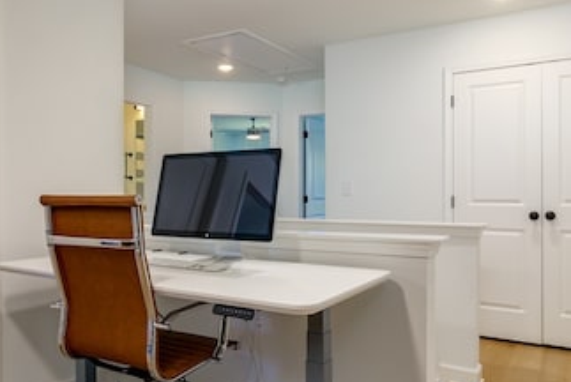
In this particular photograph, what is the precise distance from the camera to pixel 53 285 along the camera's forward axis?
250 centimetres

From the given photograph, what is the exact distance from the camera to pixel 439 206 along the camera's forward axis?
4116 millimetres

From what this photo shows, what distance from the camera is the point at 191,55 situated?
4.78 m

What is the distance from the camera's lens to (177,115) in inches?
221

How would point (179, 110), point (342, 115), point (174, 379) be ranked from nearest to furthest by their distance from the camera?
point (174, 379)
point (342, 115)
point (179, 110)

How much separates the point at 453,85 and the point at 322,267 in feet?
8.52

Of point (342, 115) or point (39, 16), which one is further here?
point (342, 115)

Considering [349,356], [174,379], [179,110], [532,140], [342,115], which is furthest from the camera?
[179,110]

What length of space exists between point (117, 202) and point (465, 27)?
3.36m

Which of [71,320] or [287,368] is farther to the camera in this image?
[287,368]

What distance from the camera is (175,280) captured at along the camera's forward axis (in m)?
1.76

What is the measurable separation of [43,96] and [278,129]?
3.59m

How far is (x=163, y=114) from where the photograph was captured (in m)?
5.43

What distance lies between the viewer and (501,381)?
2.97 meters

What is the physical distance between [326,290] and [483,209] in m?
2.73

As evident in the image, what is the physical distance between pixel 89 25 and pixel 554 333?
3.56m

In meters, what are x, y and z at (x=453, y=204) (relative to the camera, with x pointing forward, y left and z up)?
(4.06, -1.25, -0.12)

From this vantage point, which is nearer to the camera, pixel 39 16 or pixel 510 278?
pixel 39 16

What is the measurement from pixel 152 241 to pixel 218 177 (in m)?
0.76

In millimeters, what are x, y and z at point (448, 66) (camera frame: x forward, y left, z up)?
(4113, -1194, 914)

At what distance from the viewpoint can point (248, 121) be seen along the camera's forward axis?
6286 millimetres

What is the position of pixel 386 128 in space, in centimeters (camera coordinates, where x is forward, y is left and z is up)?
(434, -79, 49)

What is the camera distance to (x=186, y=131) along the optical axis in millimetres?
5683
